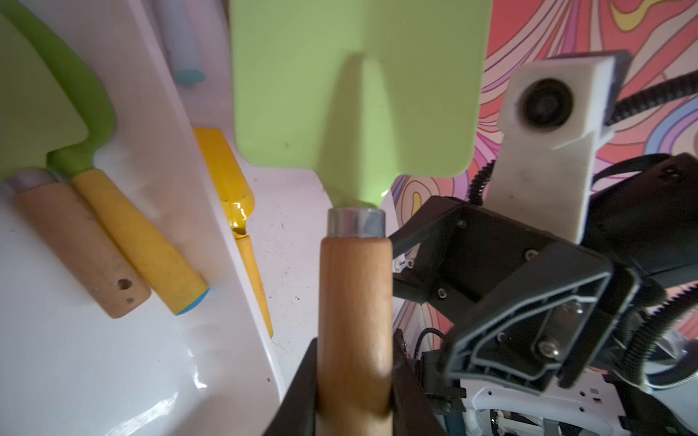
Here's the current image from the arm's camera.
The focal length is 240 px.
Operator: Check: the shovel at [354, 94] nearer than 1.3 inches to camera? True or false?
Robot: False
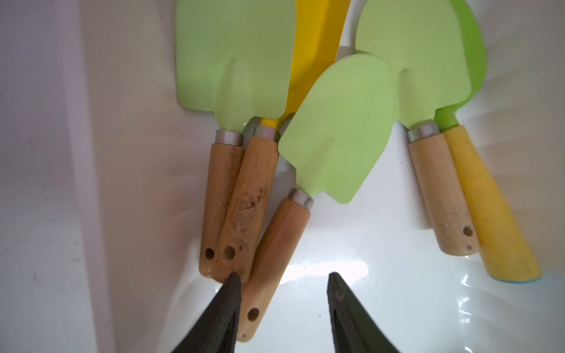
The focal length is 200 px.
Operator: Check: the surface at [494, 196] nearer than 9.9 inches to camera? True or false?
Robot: True
